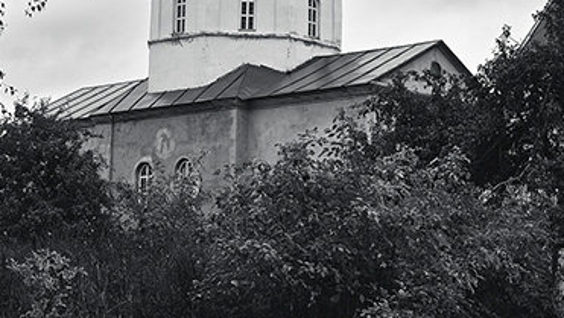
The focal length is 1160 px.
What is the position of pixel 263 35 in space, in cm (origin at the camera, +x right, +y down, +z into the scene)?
(-61, -423, 4012)

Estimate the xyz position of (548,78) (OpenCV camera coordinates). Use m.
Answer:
(4.74, -1.44, 20.29)

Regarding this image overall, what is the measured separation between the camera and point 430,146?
21307mm

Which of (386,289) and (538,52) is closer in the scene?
(386,289)

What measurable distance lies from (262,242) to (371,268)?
143 centimetres

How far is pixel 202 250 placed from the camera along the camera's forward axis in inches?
486

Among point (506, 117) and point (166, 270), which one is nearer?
point (166, 270)

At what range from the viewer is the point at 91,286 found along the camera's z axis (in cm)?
1083

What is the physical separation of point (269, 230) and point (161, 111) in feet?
88.9

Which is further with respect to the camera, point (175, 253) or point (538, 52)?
point (538, 52)

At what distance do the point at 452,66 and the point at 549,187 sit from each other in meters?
18.2

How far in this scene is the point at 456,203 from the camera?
1466 centimetres

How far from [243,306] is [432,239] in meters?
2.51

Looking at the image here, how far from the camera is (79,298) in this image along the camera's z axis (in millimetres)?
10677

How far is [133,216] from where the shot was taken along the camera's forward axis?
15.6 m

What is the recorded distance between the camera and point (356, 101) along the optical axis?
3443cm

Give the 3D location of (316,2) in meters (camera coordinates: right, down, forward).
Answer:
(1.24, -5.55, 41.11)

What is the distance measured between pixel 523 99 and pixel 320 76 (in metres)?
16.2

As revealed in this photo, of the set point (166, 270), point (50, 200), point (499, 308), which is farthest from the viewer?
point (50, 200)

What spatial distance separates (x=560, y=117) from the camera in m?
20.0

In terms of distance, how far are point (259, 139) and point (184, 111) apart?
2992mm

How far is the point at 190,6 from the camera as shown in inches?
1613

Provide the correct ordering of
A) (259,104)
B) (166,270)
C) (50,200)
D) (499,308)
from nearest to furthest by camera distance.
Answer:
(166,270) → (499,308) → (50,200) → (259,104)
